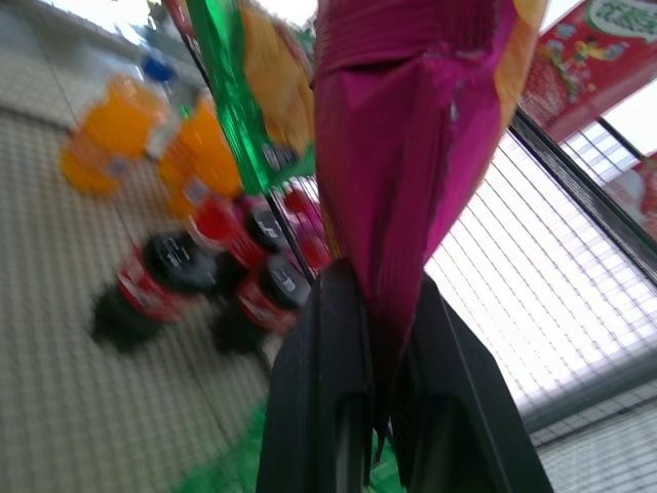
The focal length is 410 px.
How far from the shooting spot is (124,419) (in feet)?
1.016

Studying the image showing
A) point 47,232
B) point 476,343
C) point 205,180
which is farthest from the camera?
point 205,180

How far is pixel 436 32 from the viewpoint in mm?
74

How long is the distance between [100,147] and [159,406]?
24.6 centimetres

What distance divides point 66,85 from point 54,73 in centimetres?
2.5

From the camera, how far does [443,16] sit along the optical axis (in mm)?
73

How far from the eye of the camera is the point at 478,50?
0.231 feet

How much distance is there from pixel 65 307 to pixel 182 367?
0.111 m

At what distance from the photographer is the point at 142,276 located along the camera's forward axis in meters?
0.296

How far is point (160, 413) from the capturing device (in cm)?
33.2

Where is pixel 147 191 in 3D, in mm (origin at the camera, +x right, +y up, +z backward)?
(-217, 66, -497)

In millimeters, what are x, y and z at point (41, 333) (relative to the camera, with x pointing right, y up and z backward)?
(-215, -67, -305)

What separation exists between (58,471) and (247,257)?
22.5cm

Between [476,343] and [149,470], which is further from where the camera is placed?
[149,470]

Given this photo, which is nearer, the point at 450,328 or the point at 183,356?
the point at 450,328

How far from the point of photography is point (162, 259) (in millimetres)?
291

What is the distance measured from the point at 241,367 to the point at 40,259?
0.691ft

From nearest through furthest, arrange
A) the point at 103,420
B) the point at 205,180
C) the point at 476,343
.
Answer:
the point at 476,343
the point at 103,420
the point at 205,180

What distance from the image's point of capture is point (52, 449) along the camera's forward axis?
26.5cm

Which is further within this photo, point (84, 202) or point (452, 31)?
point (84, 202)

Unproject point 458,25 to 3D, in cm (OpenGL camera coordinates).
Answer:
(2.4, 3.9, -7.2)

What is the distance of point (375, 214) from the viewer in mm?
70
